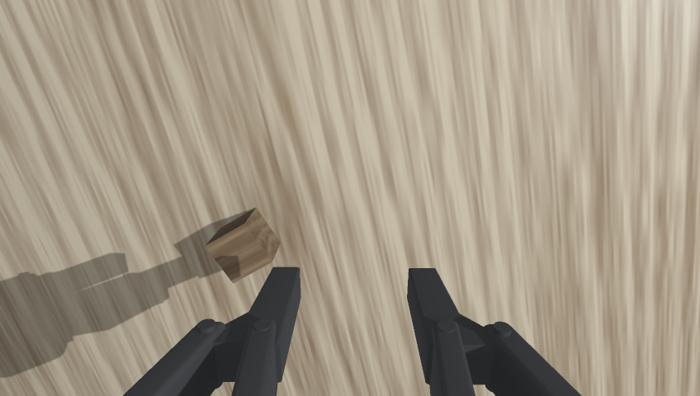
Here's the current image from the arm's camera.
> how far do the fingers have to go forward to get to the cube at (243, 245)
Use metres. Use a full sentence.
The approach depth from the fingertips to the cube at (243, 245) is about 0.087m.
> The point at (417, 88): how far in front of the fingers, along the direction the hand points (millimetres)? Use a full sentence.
In the gripper's forward direction, the gap from the tips to the point at (417, 88) measures 118mm.
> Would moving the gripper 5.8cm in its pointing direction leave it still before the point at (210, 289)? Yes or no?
yes
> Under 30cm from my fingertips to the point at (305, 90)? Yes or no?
yes
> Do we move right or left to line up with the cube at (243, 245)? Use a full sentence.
The side of the gripper that the cube at (243, 245) is on is the left.
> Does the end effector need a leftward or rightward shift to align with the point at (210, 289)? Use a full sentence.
To line up with the point at (210, 289), the gripper must shift left.
